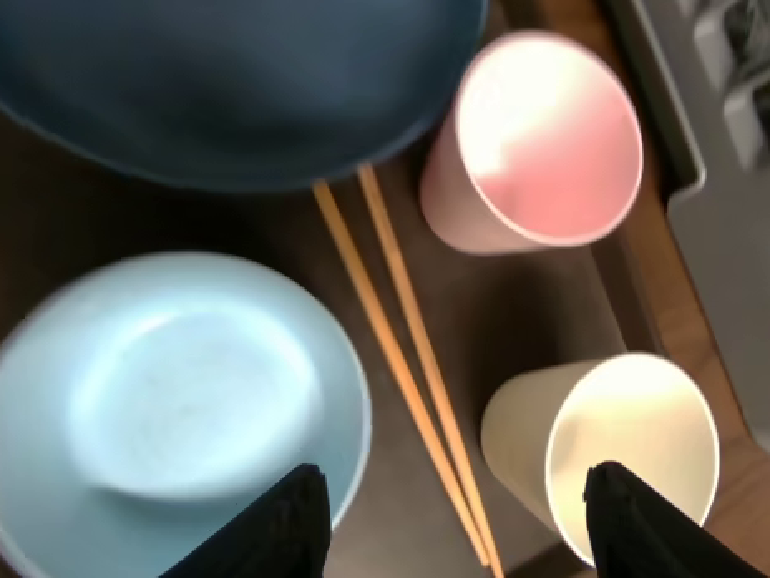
range to the blue plate near x=171, y=384 from gripper tips (cm): 16
TCP centering move for the pink cup near x=533, y=173 (cm): 4 to the right, 1 up
gripper approach distance the pink cup near x=533, y=173 (cm): 18
